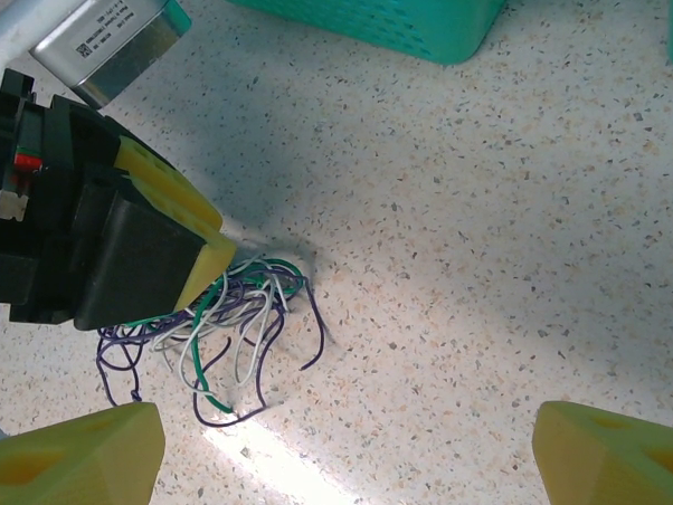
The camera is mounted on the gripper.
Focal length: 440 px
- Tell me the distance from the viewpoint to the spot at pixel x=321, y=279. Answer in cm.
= 24.4
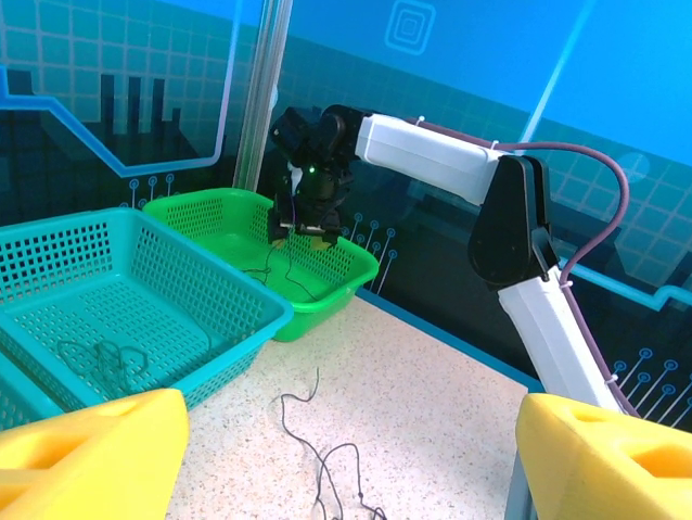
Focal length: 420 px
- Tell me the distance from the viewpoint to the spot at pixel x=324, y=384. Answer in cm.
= 59.2
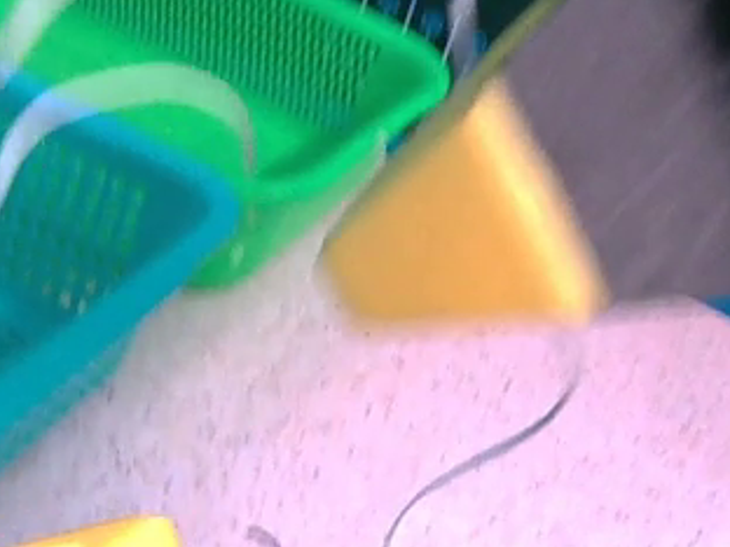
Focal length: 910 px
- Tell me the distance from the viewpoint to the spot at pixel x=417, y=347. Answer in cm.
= 52.6
